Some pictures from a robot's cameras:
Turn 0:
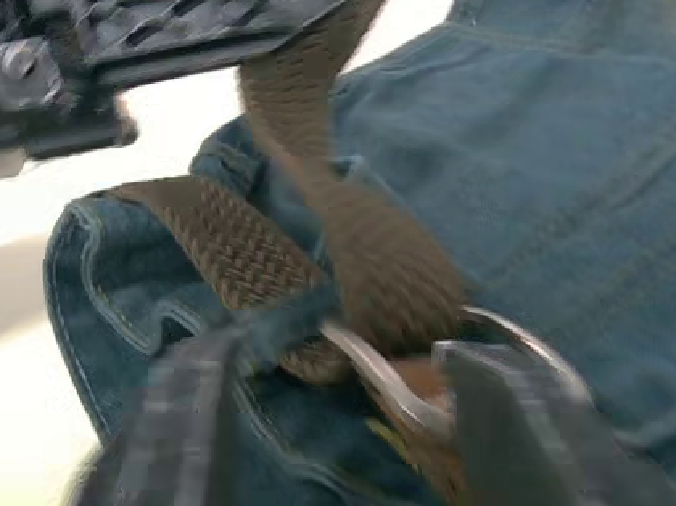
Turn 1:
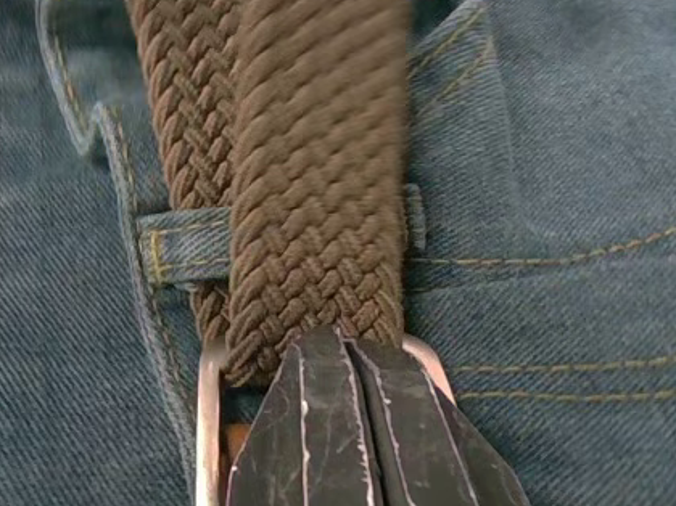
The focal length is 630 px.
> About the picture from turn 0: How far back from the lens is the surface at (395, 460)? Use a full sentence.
The distance between the lens and the surface at (395, 460) is 4.8 in.
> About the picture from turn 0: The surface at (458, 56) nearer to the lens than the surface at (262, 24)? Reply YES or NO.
NO
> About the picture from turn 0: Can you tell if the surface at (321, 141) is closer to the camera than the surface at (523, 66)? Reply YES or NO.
YES
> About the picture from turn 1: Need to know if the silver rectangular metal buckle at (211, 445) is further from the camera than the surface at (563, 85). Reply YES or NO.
NO
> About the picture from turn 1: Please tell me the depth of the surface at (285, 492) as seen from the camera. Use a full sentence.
The distance from the camera to the surface at (285, 492) is 2.4 in.
